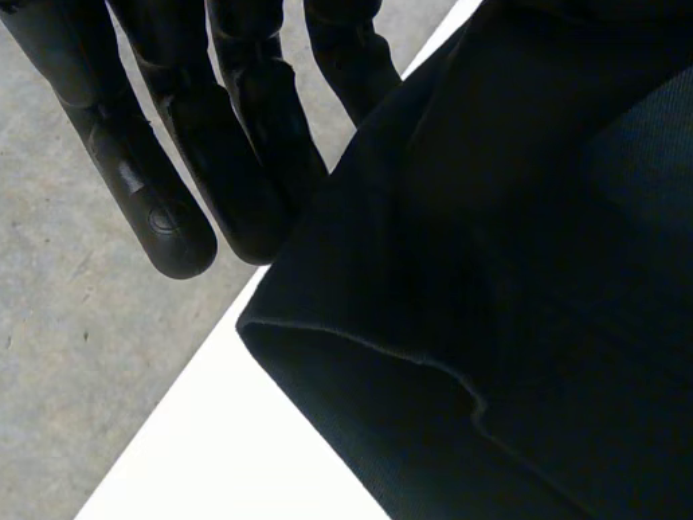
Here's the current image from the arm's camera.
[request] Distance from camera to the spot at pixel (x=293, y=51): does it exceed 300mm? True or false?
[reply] True.
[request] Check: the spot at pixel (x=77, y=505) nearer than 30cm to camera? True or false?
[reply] False.
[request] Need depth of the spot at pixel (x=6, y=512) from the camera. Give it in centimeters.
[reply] About 47.6cm from the camera.
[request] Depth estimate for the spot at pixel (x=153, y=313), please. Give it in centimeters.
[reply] It's 52.6cm away.
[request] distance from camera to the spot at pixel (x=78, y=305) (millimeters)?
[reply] It's roughly 492mm from the lens.
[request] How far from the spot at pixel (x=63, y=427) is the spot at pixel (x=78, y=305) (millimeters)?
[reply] Roughly 121mm in a straight line.
